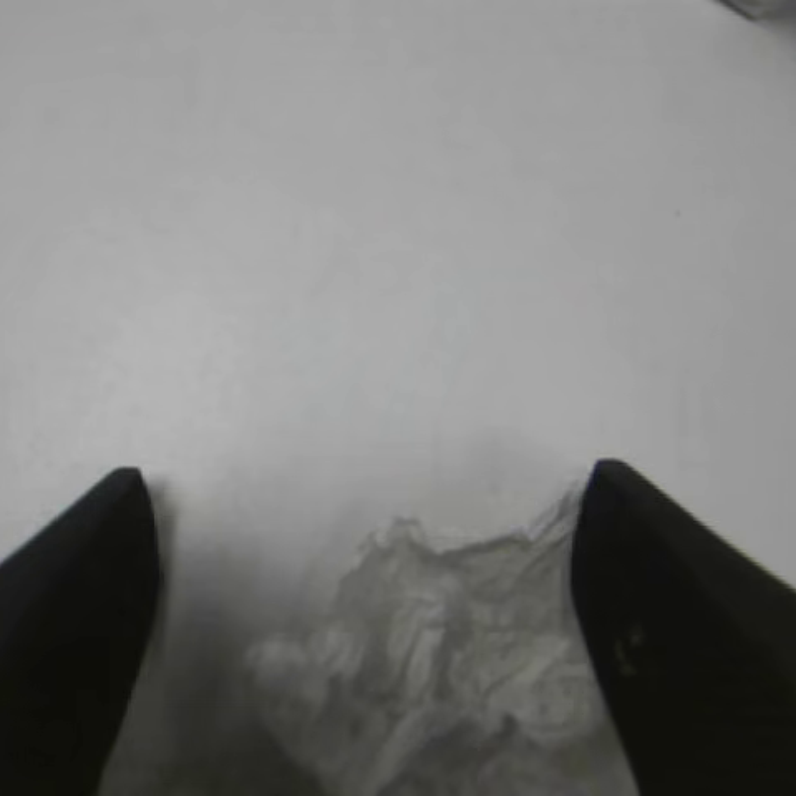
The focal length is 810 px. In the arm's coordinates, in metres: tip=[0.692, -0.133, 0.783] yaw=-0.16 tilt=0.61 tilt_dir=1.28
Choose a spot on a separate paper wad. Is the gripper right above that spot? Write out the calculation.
Separate paper wad: at (441, 655)
Spot straight below the gripper: (370, 538)
Error right in the picture ~ 0.009 m
Error up in the picture ~ -0.016 m
Picture right, in the arm's axes = (cos(yaw), sin(yaw)) = (cos(-0.16), sin(-0.16)) = (0.987, -0.159)
Picture up, in the arm's axes = (-sin(yaw), cos(yaw)) = (0.159, 0.987)
Move = error right * picture right + error up * picture up = 0.009 * (0.987, -0.159) + (-0.016) * (0.159, 0.987) = (0.006, -0.017) m
Target = tip + move = (0.692, -0.133) + (0.006, -0.017) = (0.698, -0.150) m
Length of the move = sqrt(0.006**2 + (-0.017)**2) = 0.018 m
Lined up (within 0.02 m)? 0.018 < 0.02, so yes
